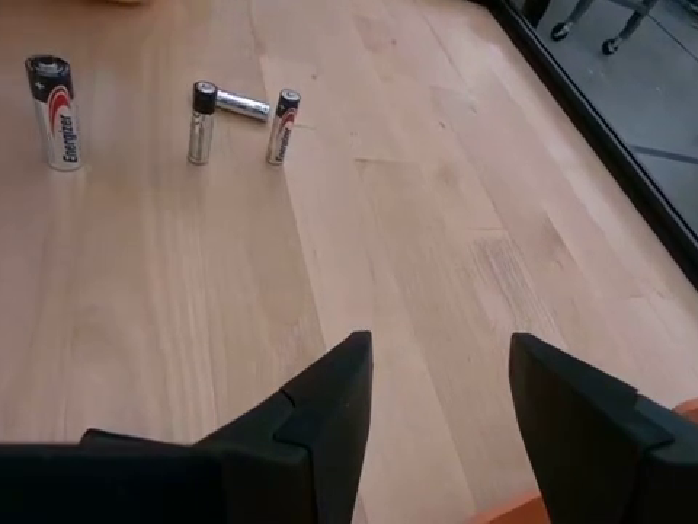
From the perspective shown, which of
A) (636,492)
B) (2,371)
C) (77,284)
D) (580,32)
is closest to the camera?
(636,492)

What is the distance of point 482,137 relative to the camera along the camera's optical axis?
1.126ft

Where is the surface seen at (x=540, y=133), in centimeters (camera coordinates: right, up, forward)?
(16.0, 10.8, 37.8)

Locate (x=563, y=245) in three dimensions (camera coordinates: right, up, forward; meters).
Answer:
(0.140, 0.011, 0.294)

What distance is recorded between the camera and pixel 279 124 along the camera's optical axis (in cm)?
23.9

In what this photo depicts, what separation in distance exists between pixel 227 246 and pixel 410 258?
9.1cm

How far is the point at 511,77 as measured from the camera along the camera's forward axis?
42.5cm

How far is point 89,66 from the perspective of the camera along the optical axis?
26.0 centimetres

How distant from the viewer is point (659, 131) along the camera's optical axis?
2409mm

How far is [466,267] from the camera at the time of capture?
9.98 inches

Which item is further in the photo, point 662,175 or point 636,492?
point 662,175

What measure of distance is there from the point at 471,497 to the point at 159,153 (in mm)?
208

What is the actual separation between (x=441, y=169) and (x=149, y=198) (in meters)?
0.173

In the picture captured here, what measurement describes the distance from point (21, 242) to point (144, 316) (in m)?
0.054

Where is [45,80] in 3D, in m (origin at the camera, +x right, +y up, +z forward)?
(-0.109, 0.066, 0.182)

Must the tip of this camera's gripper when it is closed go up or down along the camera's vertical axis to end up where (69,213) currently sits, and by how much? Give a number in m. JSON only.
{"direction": "up", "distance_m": 0.039}

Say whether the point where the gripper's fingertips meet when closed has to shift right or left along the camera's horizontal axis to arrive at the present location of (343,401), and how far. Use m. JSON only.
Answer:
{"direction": "left", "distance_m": 0.023}

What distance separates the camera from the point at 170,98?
264 mm

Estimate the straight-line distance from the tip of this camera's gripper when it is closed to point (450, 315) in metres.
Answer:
0.125

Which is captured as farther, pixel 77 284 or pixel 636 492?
pixel 77 284

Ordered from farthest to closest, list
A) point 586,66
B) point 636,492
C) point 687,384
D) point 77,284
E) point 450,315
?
point 586,66
point 687,384
point 450,315
point 77,284
point 636,492

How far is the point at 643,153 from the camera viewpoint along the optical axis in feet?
7.152

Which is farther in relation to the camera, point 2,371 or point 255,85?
point 255,85

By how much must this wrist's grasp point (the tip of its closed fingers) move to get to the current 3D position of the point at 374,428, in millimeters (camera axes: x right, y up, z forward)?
(-12, -46, 75)

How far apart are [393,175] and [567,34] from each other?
3183mm

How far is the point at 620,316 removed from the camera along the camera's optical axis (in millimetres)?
268
